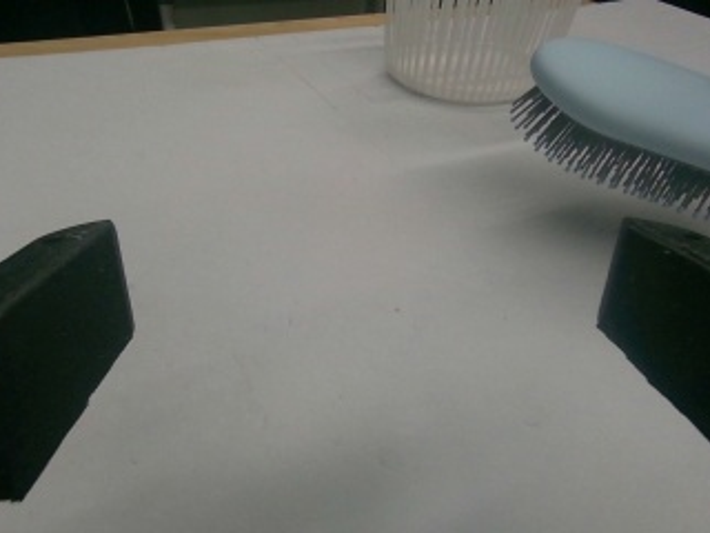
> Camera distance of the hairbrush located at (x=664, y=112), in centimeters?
19.2
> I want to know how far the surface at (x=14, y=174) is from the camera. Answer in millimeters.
233
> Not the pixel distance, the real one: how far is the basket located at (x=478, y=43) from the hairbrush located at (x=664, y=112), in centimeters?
14.8
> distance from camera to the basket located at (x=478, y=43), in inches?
12.1
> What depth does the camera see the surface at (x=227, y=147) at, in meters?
0.270
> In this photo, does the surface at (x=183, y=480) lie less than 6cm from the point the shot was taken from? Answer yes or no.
No.
